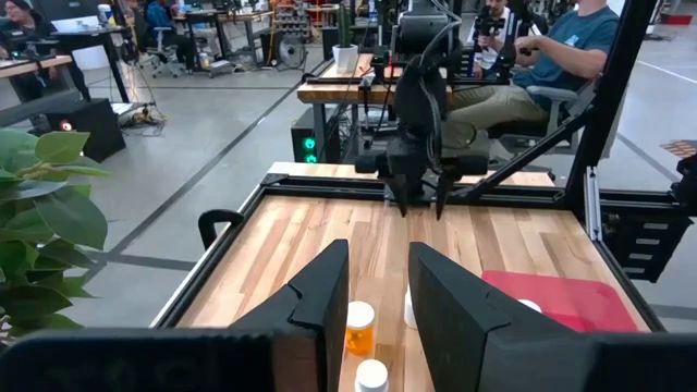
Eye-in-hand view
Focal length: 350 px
Suppose the plant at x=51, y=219 were carried across to the other side of the gripper. Would the gripper then be to the right of it, as the camera sees it?
No.
Would the plant survive a crop that discards everything to the right of the gripper?
Yes.
